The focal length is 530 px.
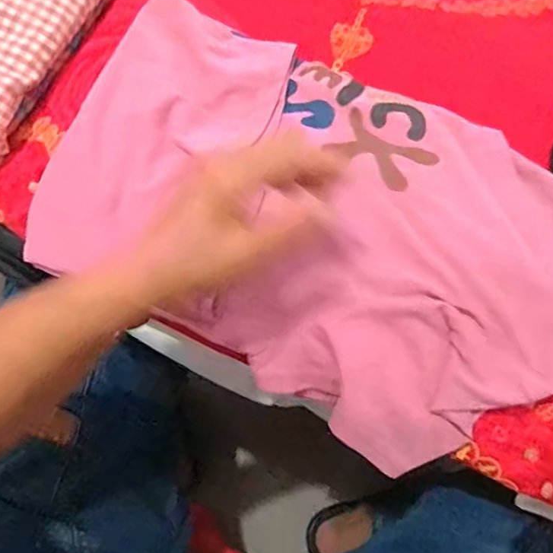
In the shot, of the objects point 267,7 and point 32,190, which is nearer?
point 32,190

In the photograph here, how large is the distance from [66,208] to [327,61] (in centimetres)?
25.6

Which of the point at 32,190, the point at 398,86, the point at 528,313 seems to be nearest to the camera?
the point at 528,313

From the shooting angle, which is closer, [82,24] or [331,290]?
[331,290]

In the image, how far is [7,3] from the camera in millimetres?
432

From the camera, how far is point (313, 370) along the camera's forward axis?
38.5cm

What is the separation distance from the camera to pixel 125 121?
429mm

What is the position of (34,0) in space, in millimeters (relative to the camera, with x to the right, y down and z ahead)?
(-196, -224, 437)

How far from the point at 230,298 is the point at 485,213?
201 mm

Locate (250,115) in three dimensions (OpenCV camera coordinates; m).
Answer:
(-0.021, -0.133, 0.439)

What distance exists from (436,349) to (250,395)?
0.572ft

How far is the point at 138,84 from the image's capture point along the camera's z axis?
43.9 cm

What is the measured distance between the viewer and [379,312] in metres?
0.378

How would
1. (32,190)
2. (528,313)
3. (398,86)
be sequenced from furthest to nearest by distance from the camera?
(398,86)
(32,190)
(528,313)

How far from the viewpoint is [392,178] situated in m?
0.413

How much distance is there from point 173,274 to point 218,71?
227 millimetres

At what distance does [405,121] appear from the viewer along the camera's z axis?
16.97 inches

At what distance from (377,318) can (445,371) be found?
0.195 ft

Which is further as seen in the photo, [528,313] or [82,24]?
[82,24]

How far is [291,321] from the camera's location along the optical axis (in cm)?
38.5

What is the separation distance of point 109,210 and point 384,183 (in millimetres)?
213

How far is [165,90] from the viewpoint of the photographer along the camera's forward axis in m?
0.437

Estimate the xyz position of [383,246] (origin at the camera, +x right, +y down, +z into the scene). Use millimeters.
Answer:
(79, -22, 390)
